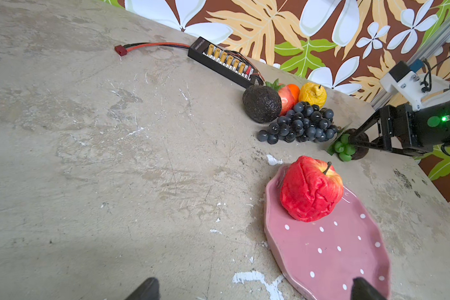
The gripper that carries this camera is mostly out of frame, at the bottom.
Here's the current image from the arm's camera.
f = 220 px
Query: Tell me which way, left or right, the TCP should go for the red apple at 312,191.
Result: The answer is right.
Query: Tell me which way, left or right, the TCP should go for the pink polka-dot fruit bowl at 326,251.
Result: The answer is right.
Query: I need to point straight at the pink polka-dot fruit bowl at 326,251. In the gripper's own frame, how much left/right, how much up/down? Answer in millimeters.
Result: Shift 91 mm to the right and 125 mm down.
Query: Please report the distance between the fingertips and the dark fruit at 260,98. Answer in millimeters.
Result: Distance is 303 mm.
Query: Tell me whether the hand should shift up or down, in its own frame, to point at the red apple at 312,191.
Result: To aim directly at the red apple at 312,191, the end effector must shift, in its own frame, down.
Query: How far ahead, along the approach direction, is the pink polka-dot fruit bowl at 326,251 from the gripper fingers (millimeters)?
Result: Approx. 139 mm.
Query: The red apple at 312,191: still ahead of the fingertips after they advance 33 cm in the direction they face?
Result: nope
